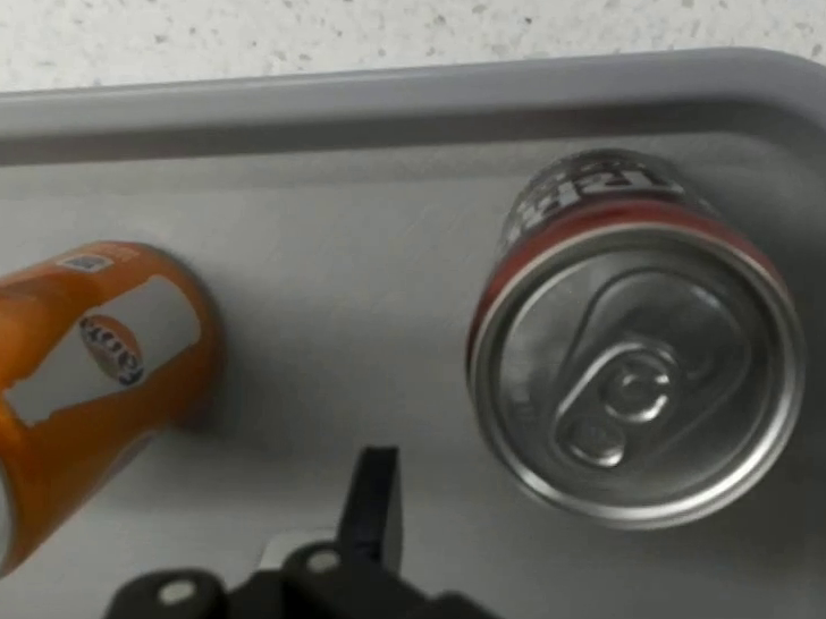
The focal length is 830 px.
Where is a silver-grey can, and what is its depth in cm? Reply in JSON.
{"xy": [634, 344], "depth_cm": 13.3}
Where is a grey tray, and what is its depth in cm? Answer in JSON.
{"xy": [327, 185], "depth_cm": 23.3}
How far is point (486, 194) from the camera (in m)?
0.230
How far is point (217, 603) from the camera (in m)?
0.106
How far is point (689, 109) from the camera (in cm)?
20.8
